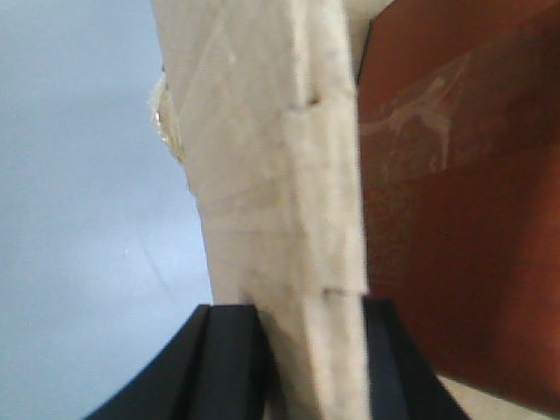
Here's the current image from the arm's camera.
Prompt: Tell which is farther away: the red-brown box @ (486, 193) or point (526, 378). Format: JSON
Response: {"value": "red-brown box @ (486, 193)"}

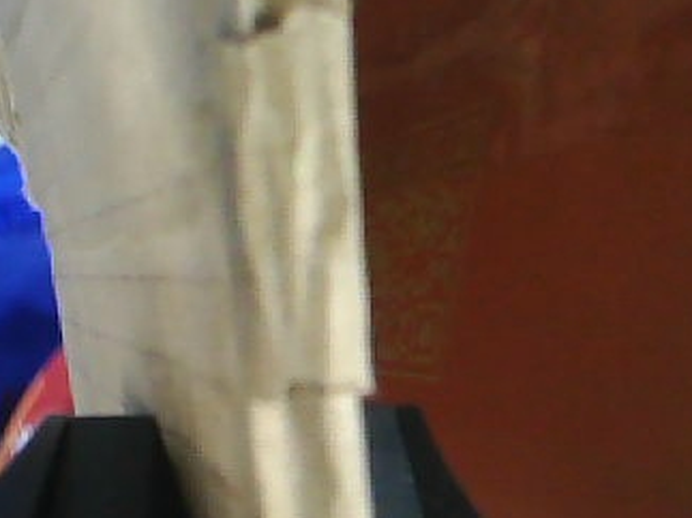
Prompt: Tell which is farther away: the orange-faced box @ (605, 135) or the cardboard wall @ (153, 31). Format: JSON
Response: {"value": "orange-faced box"}

